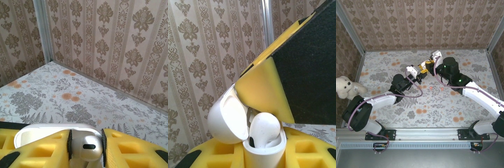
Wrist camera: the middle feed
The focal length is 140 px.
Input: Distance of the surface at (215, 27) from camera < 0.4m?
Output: Nope.
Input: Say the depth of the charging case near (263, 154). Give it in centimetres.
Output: The charging case near (263, 154) sits about 5.7cm away.
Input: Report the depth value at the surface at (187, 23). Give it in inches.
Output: Close to 18.9in.
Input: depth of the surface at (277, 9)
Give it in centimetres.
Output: Roughly 69.8cm.
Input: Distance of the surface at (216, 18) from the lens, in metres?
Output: It's 0.550m away.
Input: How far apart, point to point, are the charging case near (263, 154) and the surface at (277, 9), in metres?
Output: roughly 0.776m
